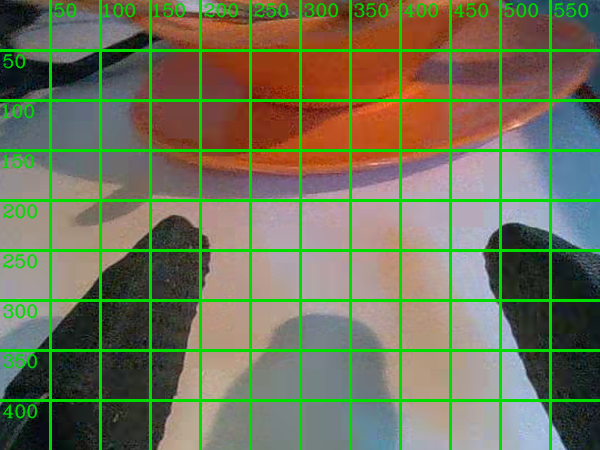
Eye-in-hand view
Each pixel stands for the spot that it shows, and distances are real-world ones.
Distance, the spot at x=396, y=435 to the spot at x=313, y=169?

Looks like 9.1 cm.

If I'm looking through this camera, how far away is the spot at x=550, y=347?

Maybe 7.8 cm.

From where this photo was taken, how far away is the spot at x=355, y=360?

The camera is 12.8 cm from the spot at x=355, y=360.

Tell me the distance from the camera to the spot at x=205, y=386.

About 12.9 cm.

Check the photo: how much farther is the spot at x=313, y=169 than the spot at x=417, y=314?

2.9 cm.

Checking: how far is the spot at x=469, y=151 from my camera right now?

I'd say 18.7 cm.

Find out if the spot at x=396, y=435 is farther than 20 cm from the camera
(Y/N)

N

